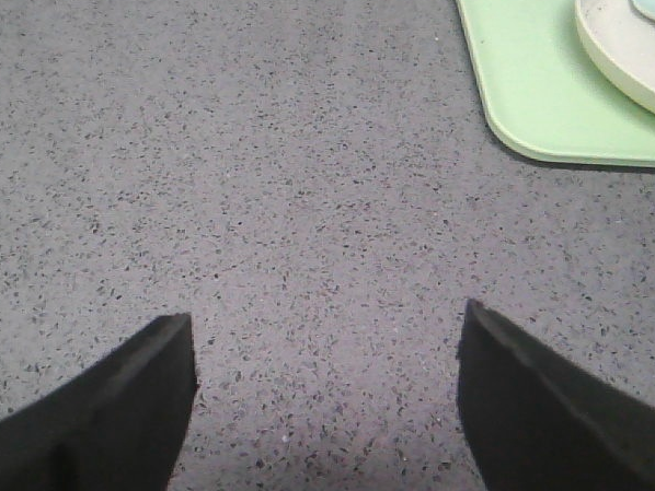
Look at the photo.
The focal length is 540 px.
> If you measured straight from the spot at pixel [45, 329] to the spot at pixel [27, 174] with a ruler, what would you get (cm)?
I get 9.1 cm.
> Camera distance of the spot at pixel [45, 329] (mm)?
Maybe 231 mm.
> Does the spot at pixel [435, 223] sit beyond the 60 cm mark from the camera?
No
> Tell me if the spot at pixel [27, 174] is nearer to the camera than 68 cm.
Yes
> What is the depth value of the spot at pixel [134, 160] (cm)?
About 28.7 cm.
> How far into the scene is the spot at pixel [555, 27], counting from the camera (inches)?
Depth: 15.2 in.
